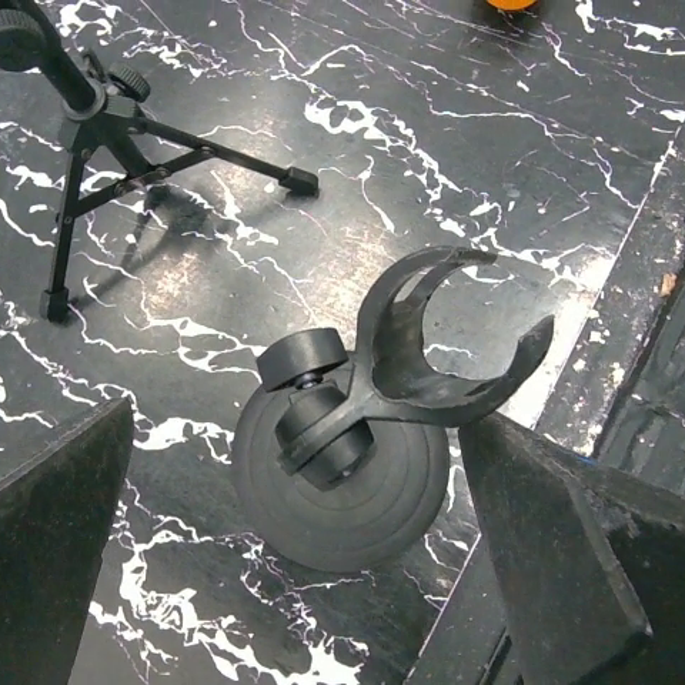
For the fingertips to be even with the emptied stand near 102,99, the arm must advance 176 mm.
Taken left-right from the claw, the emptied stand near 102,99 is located 93 mm to the left.
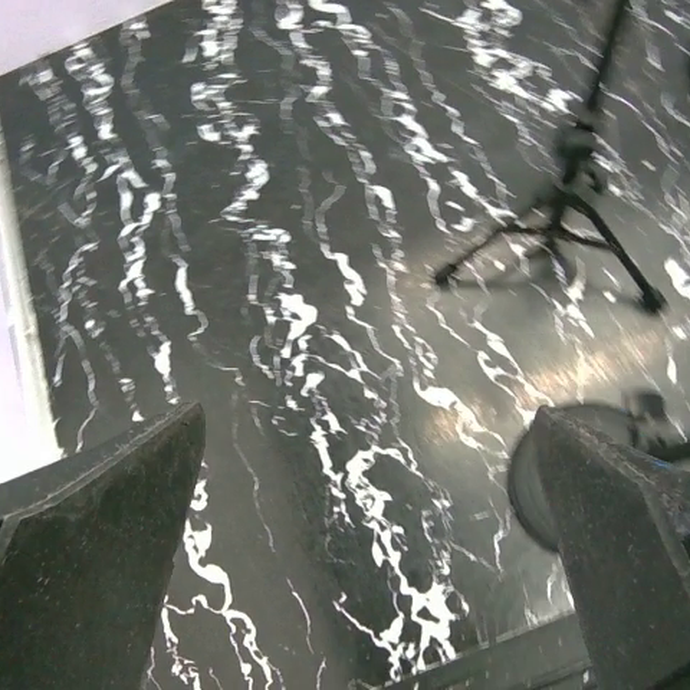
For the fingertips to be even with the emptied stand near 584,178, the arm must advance 260 mm.
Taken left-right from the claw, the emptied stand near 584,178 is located 147 mm to the right.
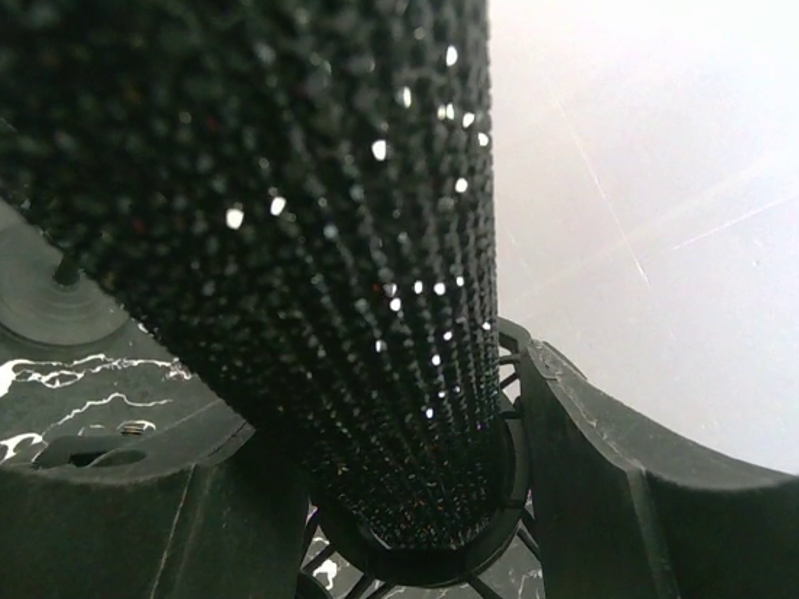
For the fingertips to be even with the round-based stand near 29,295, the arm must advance 179 mm.
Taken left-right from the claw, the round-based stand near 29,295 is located 295 mm to the left.
